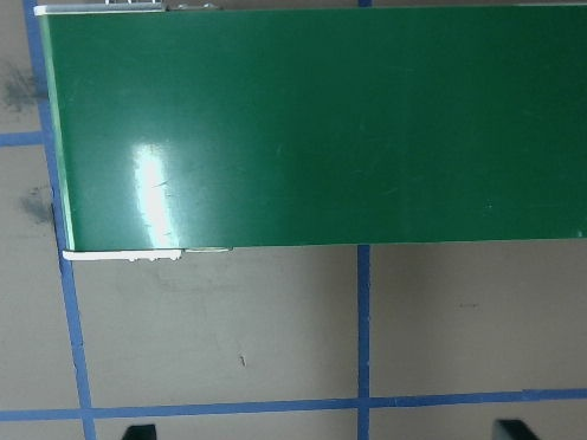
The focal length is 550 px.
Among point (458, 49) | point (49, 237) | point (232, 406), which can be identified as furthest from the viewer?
point (232, 406)

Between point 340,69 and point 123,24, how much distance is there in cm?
13.7

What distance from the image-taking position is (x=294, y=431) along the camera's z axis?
478 mm

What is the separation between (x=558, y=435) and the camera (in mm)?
486

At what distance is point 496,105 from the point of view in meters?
0.357

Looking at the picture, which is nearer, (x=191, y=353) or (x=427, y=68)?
(x=427, y=68)

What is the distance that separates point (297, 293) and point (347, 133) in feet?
0.502

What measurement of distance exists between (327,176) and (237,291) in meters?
0.141

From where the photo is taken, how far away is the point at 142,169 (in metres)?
0.357

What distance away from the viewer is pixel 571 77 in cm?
35.6

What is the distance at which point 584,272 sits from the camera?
45.4 centimetres

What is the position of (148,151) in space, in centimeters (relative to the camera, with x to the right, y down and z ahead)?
(-9.4, -4.4, 35.5)

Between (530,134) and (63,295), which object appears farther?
(63,295)

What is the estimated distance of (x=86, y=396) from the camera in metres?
0.464

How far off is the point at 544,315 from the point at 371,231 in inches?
7.78

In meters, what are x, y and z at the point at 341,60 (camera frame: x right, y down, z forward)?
(0.030, -0.100, 0.348)

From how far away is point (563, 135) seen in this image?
363 mm

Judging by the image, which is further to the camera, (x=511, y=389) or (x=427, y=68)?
(x=511, y=389)

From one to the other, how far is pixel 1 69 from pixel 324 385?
35.9 centimetres

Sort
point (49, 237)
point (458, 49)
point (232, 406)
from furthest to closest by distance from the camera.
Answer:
point (232, 406), point (49, 237), point (458, 49)

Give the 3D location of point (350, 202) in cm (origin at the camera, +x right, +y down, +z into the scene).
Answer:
(3.8, -1.1, 36.5)

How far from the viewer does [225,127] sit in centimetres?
35.4

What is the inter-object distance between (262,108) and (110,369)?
0.865 feet
